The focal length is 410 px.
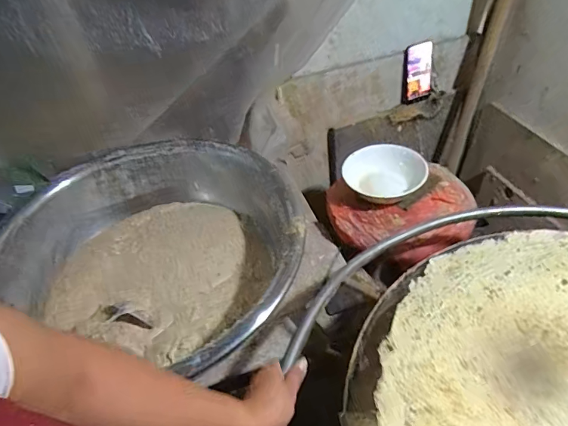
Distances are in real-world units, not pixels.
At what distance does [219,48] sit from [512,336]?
792 millimetres

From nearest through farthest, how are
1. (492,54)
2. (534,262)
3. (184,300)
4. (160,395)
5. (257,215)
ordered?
(160,395) < (534,262) < (184,300) < (257,215) < (492,54)

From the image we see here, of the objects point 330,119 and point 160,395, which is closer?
point 160,395

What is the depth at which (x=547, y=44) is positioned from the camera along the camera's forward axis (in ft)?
3.400

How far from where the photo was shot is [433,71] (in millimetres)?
1162

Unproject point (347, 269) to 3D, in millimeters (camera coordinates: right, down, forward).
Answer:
(105, 94, 686)

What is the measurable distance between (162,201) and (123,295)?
10.38 inches

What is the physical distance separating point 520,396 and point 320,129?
0.839 metres

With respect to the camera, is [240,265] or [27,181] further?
[27,181]

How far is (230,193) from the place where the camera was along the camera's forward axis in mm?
1002

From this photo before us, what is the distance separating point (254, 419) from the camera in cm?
46.5

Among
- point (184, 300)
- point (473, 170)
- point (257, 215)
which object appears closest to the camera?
point (184, 300)

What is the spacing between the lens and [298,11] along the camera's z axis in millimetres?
914

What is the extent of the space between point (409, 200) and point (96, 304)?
2.331 feet

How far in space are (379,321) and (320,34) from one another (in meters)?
0.707

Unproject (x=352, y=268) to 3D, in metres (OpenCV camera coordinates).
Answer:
(0.115, 0.093, 0.689)

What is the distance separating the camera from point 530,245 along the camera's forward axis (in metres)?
0.651

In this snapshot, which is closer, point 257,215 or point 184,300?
point 184,300

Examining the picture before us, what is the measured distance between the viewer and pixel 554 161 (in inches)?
41.08

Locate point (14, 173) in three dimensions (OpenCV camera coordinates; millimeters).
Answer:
(-633, -93, 977)

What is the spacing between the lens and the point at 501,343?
528 mm

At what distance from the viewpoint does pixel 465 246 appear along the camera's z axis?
2.152ft

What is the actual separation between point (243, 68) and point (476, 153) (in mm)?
769
